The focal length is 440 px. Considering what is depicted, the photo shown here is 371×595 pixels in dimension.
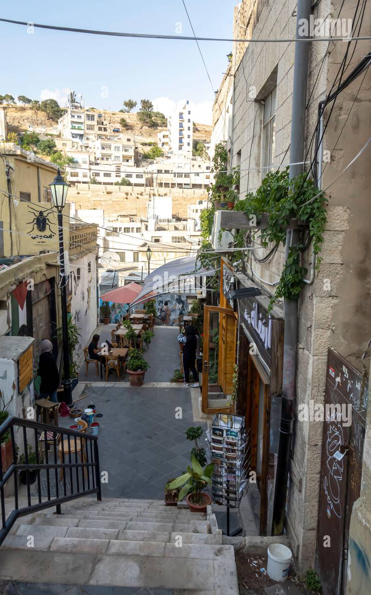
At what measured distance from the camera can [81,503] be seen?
6216 millimetres

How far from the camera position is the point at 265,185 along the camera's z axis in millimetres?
4680

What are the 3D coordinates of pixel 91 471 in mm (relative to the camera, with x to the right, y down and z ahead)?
(-1643, 3045, 7526)

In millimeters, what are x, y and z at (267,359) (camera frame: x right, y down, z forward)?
(993, 749, 5271)

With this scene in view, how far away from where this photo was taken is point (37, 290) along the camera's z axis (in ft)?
35.8

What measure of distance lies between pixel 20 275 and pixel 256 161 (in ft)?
16.4

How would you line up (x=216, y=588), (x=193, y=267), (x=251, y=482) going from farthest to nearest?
1. (x=193, y=267)
2. (x=251, y=482)
3. (x=216, y=588)

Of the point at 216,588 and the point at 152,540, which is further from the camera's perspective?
the point at 152,540

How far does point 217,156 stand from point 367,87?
28.0 feet

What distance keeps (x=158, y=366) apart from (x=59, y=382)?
4234 millimetres

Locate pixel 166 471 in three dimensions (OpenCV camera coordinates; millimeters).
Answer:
(-344, 3114, 7691)

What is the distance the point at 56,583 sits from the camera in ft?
10.5

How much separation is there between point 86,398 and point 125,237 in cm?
3359

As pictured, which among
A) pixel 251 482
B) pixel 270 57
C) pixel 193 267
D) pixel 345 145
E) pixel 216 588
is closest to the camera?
pixel 216 588

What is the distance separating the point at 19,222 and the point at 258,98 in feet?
25.4

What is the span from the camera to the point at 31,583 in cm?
318

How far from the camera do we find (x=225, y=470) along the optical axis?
574 centimetres

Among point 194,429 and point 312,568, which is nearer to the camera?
point 312,568

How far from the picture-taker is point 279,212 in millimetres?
4163

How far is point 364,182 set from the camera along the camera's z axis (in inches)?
153

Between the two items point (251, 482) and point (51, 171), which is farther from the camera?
point (51, 171)

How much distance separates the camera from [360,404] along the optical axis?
328 cm

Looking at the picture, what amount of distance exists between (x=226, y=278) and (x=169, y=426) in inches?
141
